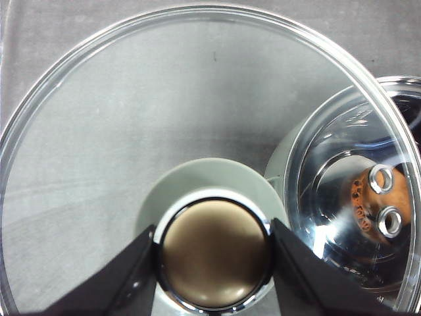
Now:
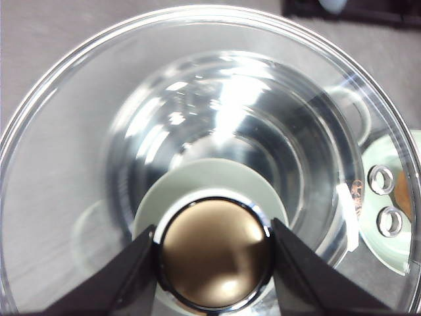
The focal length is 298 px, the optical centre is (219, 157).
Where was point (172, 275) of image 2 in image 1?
on the gripper
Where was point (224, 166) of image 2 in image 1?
moved
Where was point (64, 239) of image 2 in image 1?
hidden
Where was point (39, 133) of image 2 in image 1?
[207, 98]
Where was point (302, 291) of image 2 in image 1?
on the gripper
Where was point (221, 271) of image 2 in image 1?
on the gripper
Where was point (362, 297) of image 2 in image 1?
on the gripper
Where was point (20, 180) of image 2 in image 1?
[179, 132]
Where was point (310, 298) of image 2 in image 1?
on the gripper
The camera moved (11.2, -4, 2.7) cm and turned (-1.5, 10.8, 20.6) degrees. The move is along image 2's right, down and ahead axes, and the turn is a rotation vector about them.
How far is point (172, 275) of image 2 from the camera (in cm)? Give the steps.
Same point in image 1: it moves with the camera, so can't triangulate
Estimated depth ~ 8.6 cm
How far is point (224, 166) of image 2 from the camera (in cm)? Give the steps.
Same point in image 1: it moved, so can't triangulate
Estimated depth ~ 11.2 cm
